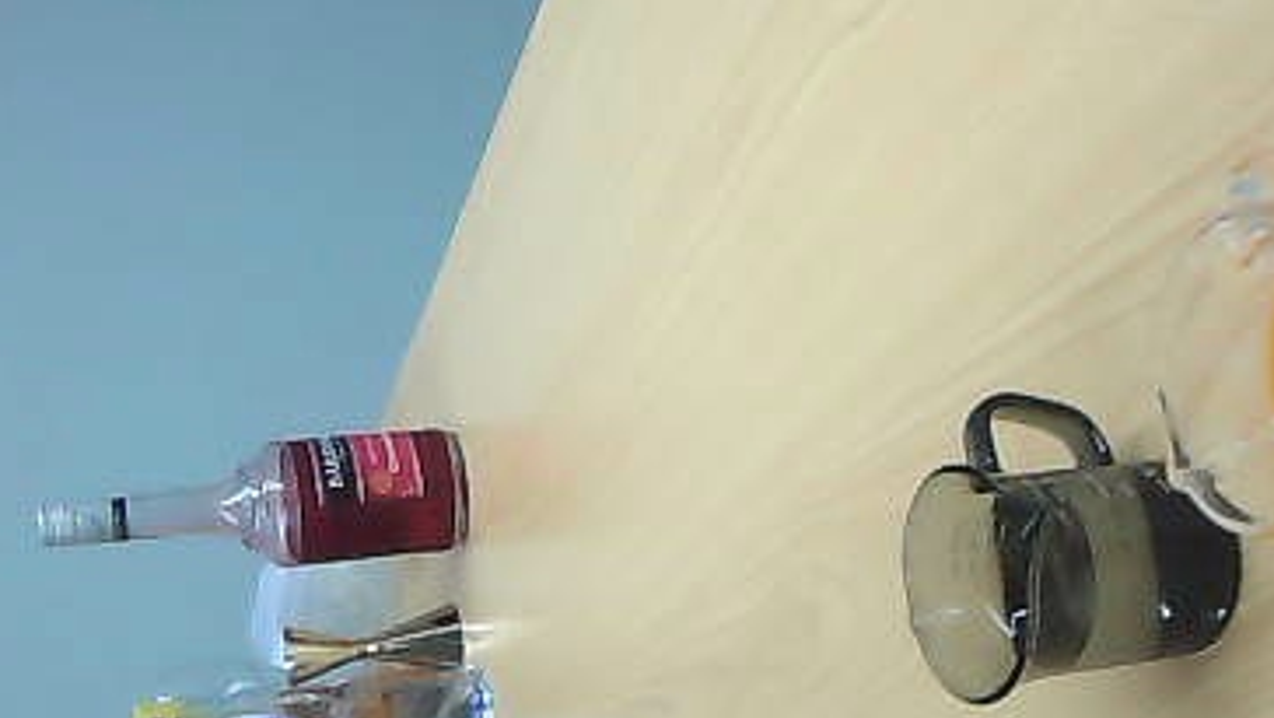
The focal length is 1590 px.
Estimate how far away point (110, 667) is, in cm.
225.8
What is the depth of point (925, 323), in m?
0.512
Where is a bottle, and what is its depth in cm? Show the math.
Position in the image: (355, 492)
Opposite edges: (39, 527), (464, 485)
Apparent size = sqrt((464 - 39)^2 + (527 - 485)^2) = 427 px
Real size: about 29.0 cm
Depth = focal length * real size / apparent size = 1590 * 29.0 / 427 = 108.0 cm
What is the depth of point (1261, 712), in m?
0.385
